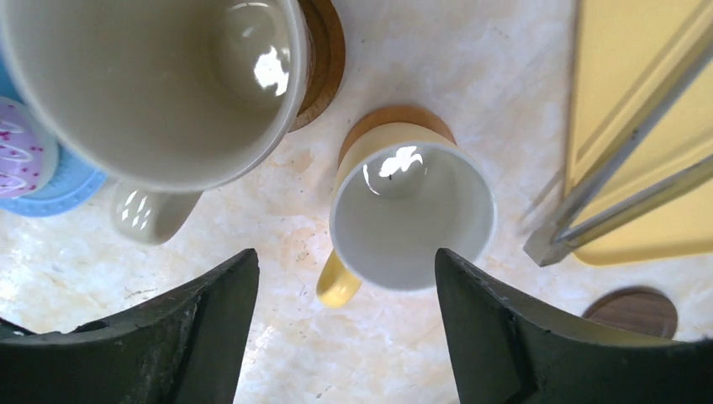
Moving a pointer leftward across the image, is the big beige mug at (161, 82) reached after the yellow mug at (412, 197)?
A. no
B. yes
B.
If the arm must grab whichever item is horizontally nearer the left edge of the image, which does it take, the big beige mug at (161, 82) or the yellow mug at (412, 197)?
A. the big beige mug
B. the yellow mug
A.
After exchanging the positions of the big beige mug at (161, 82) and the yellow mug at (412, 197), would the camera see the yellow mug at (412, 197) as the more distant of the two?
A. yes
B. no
B.
